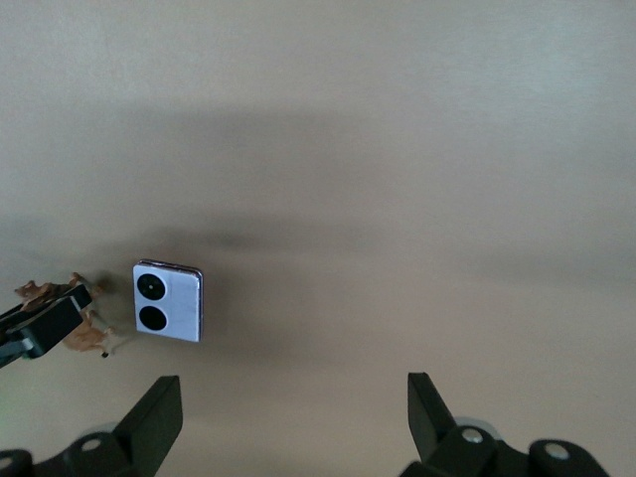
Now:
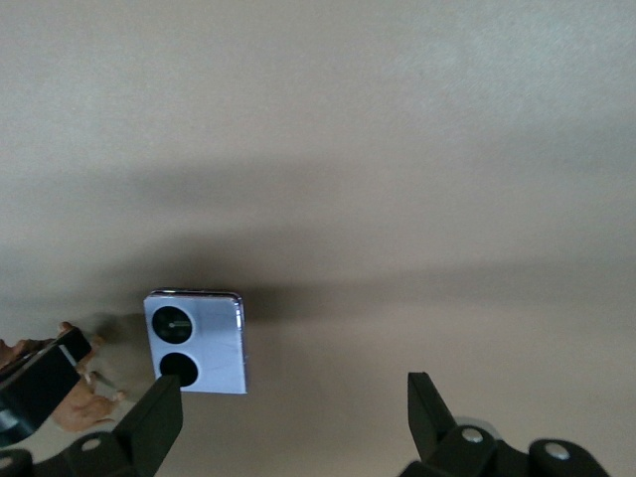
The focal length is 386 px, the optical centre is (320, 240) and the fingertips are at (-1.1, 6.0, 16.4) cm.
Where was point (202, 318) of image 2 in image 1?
[172, 285]
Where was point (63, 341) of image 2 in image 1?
[73, 293]
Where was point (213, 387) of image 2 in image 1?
[175, 333]
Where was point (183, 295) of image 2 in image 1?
[161, 267]
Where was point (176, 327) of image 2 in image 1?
[154, 288]
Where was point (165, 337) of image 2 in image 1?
[145, 294]
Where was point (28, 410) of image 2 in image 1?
[41, 341]
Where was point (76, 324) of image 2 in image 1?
[82, 275]
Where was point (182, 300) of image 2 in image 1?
[159, 271]
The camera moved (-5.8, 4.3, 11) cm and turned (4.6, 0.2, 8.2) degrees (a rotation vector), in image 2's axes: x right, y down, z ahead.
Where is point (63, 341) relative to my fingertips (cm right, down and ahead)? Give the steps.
Match in image 1: (73, 293)
Lens distortion: small, but there's too little parallax to triangulate reliably
Depth by eye ≈ 24.7 cm
Right of the camera ≈ -16.7 cm
Down from the camera ≈ 6.6 cm
From the fingertips = (right, down, depth) - fingertips = (-16.7, 6.6, 24.7) - (-1.1, 6.0, 16.4) = (-15.6, 0.6, 8.3) cm
Would the fingertips close on that exact spot? no
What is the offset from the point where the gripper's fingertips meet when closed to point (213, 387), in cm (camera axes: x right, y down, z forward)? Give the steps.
Match in image 1: (175, 333)
Lens distortion: small
Without the rotation = (175, 333) rotated by (-4.6, -0.2, -8.2) degrees = (187, 387)
Disparity in x = 187 - 213 = -26 px
Pixels from centre = 187 - 320 = -133 px
Depth = (focal length × move right - pixels from centre × move ahead) / disparity = (386 × (-5.8) - (-133) × 11) / (-26) = (-2238.8 - (-1463)) / (-26) = -775.8 / (-26) = 29.8 cm
Right of the camera = (x - centre x) × depth / focal length = (213 - 320) × 29.8 / 386 = -8.3 cm
Down from the camera = (y - centre y) × depth / focal length = (387 - 240) × 29.8 / 386 = 11.3 cm
From the fingertips = (right, down, depth) - fingertips = (-8.3, 11.3, 29.8) - (-1.1, 6.0, 16.4) = (-7.2, 5.3, 13.4) cm
Would the fingertips close on that exact spot? no
